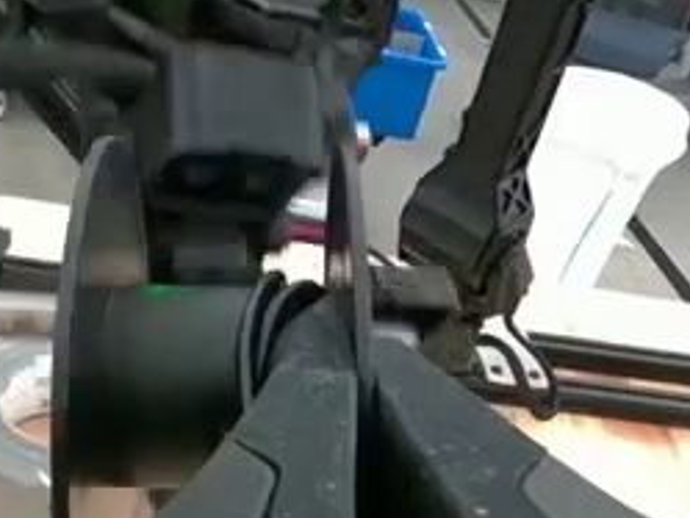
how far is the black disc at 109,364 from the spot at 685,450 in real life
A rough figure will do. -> 66 centimetres.
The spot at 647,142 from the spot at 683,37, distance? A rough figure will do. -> 130 centimetres.
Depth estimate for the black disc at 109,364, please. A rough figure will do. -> 12 centimetres.
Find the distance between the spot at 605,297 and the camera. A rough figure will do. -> 86 centimetres.
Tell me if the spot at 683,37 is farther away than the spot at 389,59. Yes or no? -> Yes.
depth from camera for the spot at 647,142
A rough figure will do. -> 181 centimetres.
